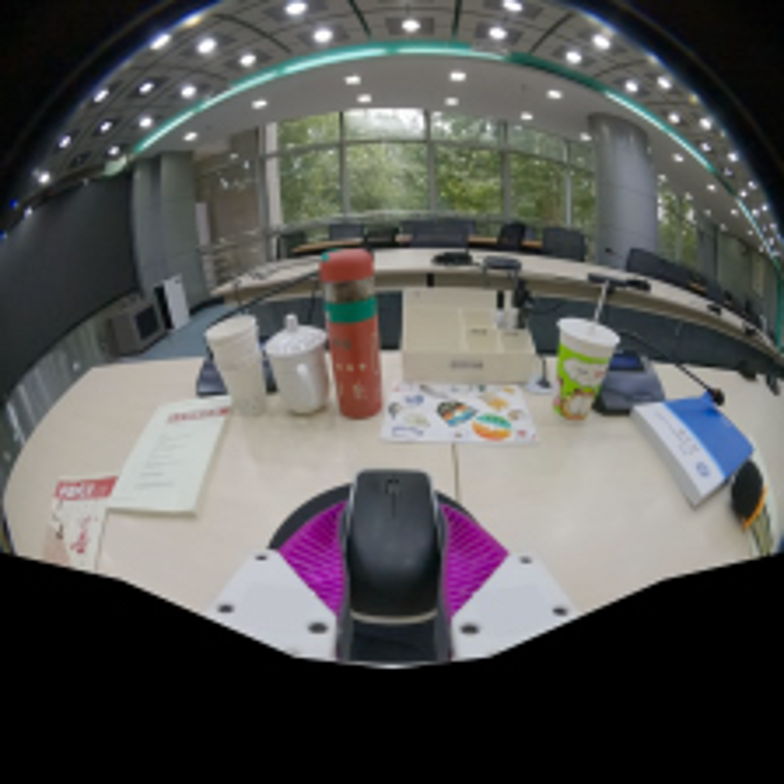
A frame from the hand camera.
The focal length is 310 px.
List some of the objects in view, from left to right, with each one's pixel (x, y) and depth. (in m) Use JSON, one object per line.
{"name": "white booklet", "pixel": [166, 467], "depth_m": 0.330}
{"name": "black desk microphone", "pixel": [208, 383], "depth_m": 0.498}
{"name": "white paper cup", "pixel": [246, 386], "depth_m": 0.419}
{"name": "white lidded mug", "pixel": [295, 351], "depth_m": 0.378}
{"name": "red thermos bottle", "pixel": [348, 278], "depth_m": 0.331}
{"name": "beige box", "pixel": [449, 334], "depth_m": 0.504}
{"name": "sticker sheet", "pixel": [470, 414], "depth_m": 0.423}
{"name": "green and white cup", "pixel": [586, 348], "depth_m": 0.320}

